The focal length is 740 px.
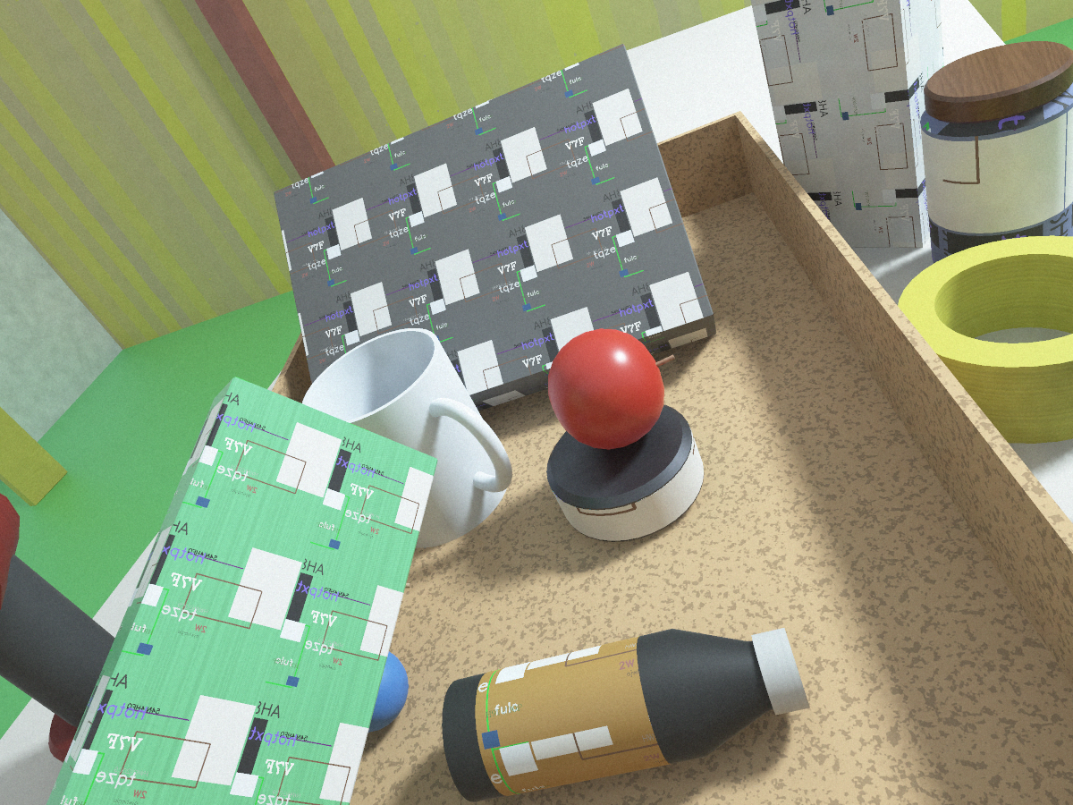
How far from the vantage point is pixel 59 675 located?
15.06 inches

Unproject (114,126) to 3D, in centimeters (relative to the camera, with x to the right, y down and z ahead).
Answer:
(-170.3, -111.2, 296.6)

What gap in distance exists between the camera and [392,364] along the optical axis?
482mm

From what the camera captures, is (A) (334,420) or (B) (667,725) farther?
(A) (334,420)

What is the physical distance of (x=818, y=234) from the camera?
44.8cm

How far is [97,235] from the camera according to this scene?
3.283 m

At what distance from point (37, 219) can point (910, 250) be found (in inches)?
148.06

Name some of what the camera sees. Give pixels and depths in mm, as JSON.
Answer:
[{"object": "bottle", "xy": [612, 709], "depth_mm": 279}, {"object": "mug", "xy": [421, 424], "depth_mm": 413}]

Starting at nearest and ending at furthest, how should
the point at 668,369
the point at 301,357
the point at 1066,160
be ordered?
the point at 1066,160 < the point at 668,369 < the point at 301,357

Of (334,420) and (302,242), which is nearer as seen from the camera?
(334,420)

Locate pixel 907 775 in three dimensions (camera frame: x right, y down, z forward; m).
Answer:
(0.134, 0.134, 0.266)

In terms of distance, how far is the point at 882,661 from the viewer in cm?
30.0

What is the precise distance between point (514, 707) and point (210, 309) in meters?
3.581

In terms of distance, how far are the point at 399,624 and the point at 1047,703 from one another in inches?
11.98

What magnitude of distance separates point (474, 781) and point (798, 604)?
16.1 cm

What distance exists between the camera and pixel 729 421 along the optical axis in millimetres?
443

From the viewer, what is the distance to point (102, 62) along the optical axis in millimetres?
2813

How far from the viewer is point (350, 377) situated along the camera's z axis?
0.475 metres
